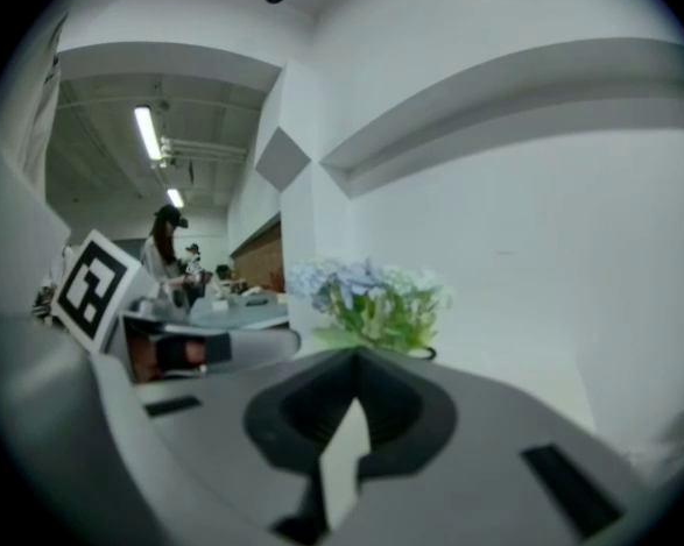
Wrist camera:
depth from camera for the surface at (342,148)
About 0.580 meters from the camera.
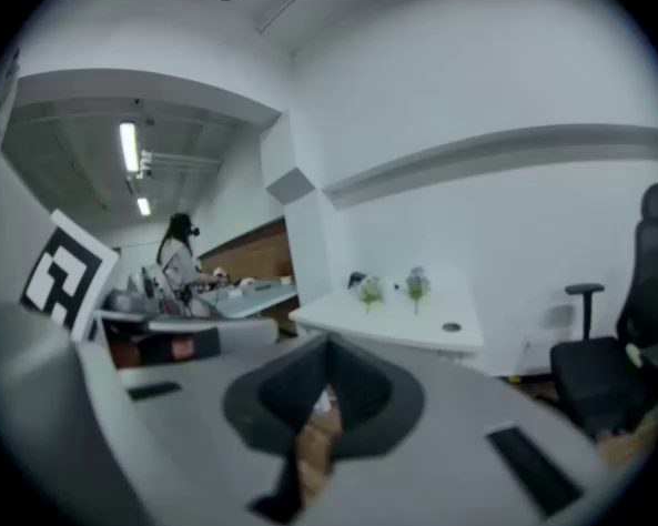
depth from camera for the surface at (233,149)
About 2.073 meters from the camera.
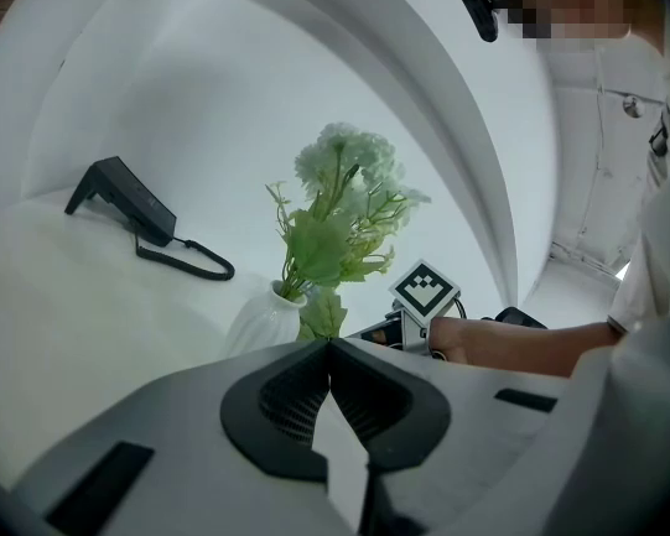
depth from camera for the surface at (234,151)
About 0.329 meters from the camera.
